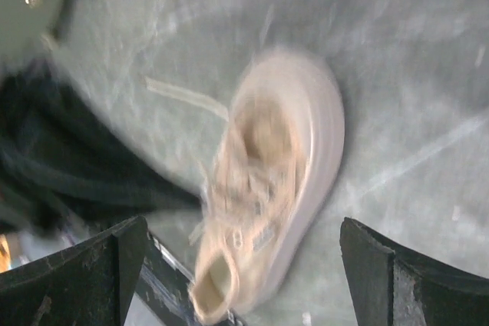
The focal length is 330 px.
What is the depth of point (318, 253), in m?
0.319
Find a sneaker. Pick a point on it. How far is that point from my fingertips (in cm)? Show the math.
Where the fingertips would meet: pixel (243, 225), depth ≈ 14.9 cm
Sneaker: pixel (269, 182), depth ≈ 26.9 cm
Ahead = object depth - fingertip depth = 26.9 - 14.9 = 12.0 cm
Right of the fingertips ≈ 1.7 cm
Down from the fingertips ≈ -1.9 cm
Distance = sqrt(ahead^2 + right^2 + down^2) = sqrt(12.0^2 + 1.7^2 + (-1.9)^2) = 12.3 cm
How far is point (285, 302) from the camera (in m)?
0.357
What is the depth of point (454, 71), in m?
0.224
